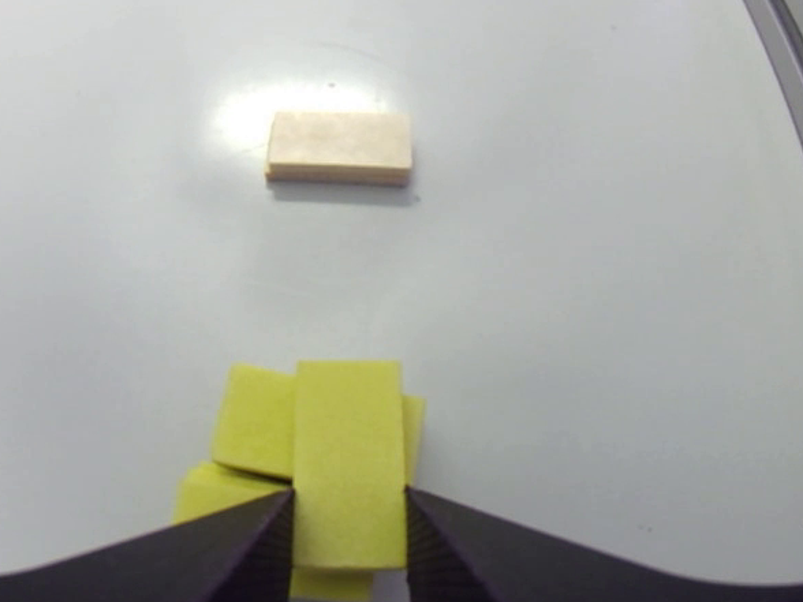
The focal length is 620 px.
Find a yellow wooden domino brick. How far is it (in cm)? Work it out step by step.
Position in the image: (346, 389)
Edges: (350, 362), (350, 568)
Apparent span = 568 - 362 = 206 px
Real span ≈ 4.7 cm
Distance from the camera = focal length × real span / apparent span = 620 × 4.7 / 206 = 14.1 cm
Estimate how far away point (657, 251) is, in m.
0.166
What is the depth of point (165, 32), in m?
0.192
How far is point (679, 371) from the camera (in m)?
0.154
